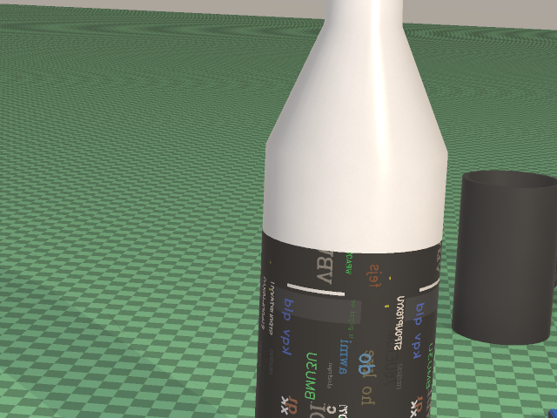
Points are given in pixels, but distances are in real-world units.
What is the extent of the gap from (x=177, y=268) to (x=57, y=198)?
1.013 feet

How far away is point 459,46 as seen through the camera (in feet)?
12.583

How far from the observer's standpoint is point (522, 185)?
92.5 centimetres

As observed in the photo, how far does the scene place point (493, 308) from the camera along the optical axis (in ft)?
2.882

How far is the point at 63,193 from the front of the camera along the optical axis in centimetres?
134.6

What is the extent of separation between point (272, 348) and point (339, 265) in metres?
0.051

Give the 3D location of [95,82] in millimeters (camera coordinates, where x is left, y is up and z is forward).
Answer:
(356, 246, 2434)

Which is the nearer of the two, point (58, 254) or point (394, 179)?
point (394, 179)

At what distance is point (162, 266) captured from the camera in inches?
41.61

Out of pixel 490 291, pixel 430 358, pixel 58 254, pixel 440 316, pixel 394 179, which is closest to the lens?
pixel 394 179

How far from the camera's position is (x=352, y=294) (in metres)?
0.496

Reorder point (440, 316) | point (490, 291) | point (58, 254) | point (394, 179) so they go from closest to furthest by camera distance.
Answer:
point (394, 179) → point (490, 291) → point (440, 316) → point (58, 254)

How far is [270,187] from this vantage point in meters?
0.513

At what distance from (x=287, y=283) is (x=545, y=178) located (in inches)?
17.72

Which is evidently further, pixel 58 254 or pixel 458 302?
pixel 58 254

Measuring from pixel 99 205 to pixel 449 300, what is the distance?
450 millimetres

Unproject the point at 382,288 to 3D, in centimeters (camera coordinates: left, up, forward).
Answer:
(-4.1, -3.2, 49.8)

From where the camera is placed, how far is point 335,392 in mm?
505

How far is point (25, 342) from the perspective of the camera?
84.3 cm

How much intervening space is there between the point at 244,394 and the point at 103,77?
182.8 centimetres

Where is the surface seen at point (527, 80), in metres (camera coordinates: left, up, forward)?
(-0.566, 0.291, 2.839)

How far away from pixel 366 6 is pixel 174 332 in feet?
1.418

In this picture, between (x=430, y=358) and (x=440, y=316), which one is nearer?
(x=430, y=358)
